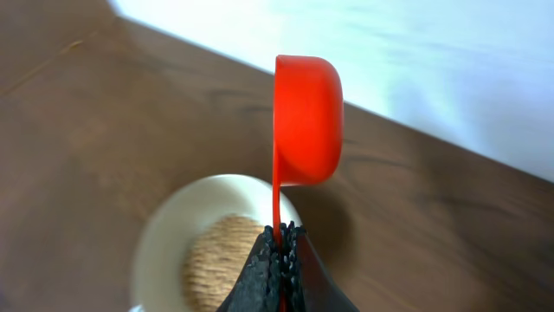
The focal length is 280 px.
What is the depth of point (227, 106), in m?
0.527
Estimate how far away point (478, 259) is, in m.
0.314
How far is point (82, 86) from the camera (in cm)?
65.6
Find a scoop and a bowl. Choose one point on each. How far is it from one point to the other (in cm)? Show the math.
Scoop: pixel (308, 89), depth ≈ 10.7 cm
Bowl: pixel (222, 195), depth ≈ 33.2 cm
Difference across the image ≈ 10.4 cm
Depth difference = 33.2 - 10.7 = 22.5 cm
Straight-line distance = √(difference across the image² + depth difference²) = √(10.4² + 22.5²) = 24.8 cm
